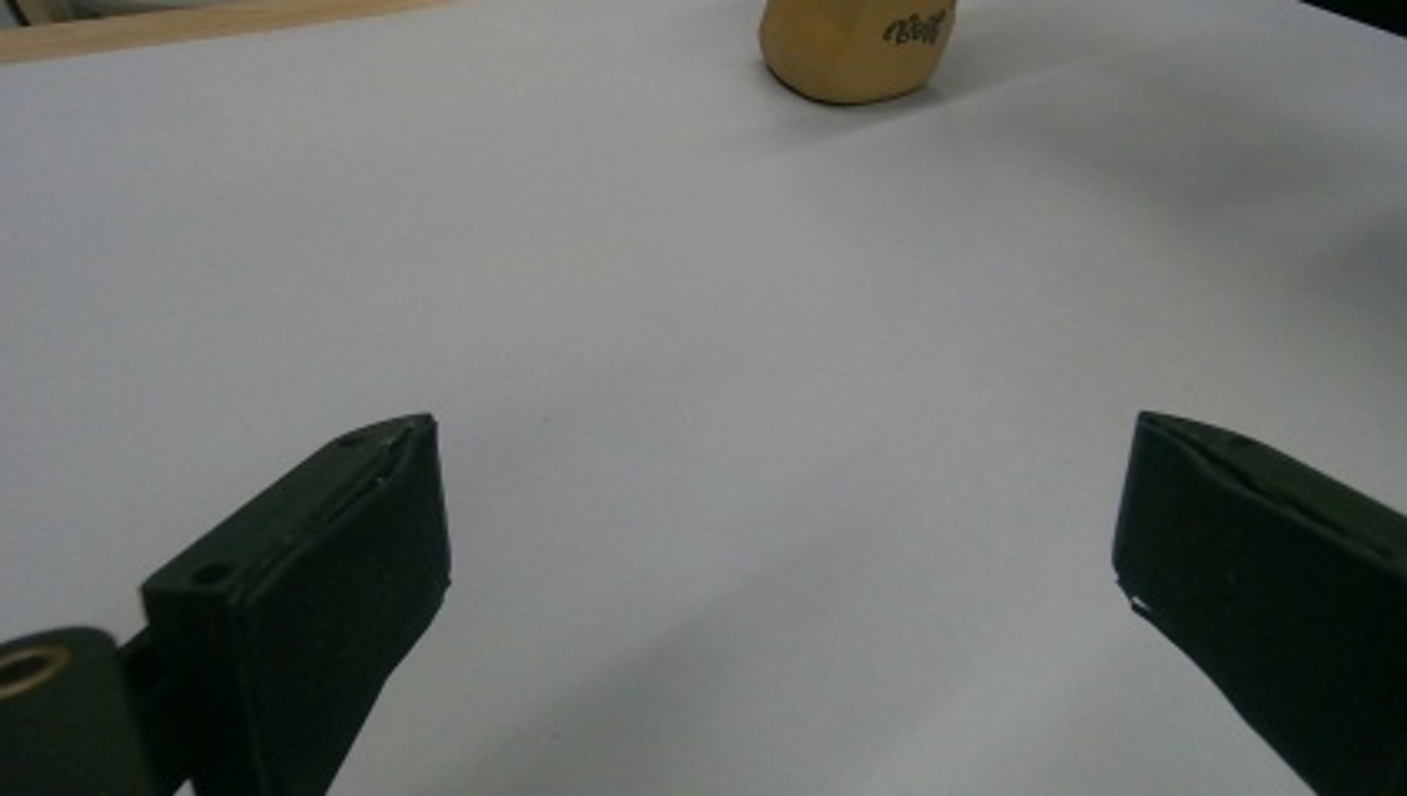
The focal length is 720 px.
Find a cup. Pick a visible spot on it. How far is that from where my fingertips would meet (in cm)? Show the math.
Where the fingertips would meet: pixel (765, 445), depth ≈ 11.4 cm
Cup: pixel (854, 34), depth ≈ 29.3 cm
Ahead = object depth - fingertip depth = 29.3 - 11.4 = 17.9 cm
Right of the fingertips ≈ 5.2 cm
Down from the fingertips ≈ -15.6 cm
Distance = sqrt(ahead^2 + right^2 + down^2) = sqrt(17.9^2 + 5.2^2 + (-15.6)^2) = 24.3 cm
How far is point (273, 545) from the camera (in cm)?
6.2
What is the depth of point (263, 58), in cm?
30.2
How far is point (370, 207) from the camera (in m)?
0.237
